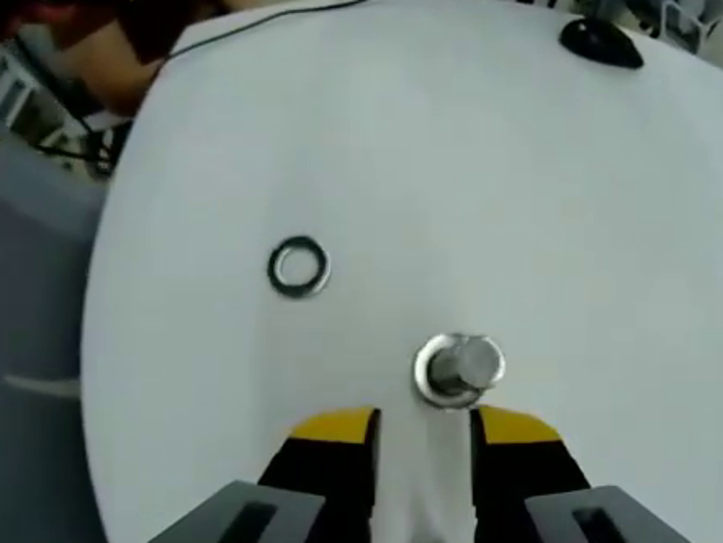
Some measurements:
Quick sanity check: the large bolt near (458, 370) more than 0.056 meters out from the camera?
yes
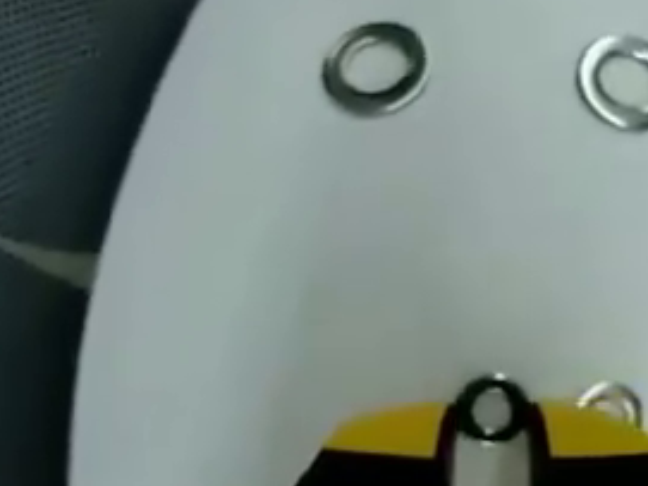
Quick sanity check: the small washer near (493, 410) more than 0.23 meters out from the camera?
no
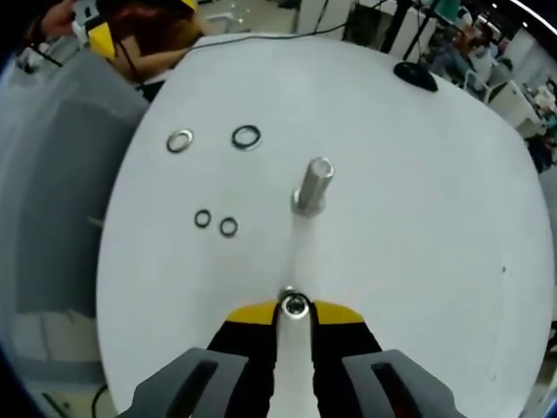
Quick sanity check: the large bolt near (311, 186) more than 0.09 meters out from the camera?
yes
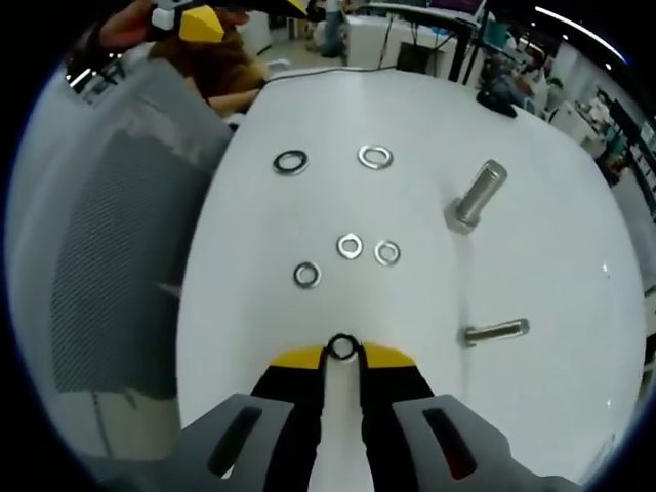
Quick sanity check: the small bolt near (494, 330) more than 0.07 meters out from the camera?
yes
